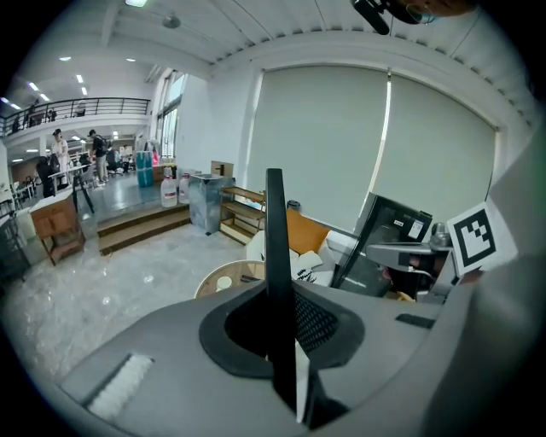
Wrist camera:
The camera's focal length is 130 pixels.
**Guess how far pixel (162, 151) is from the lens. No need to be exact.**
I'd say 3.5 m.

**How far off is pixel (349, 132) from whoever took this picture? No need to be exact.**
The depth is 1.2 m.

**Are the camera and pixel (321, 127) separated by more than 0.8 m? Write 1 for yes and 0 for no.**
1

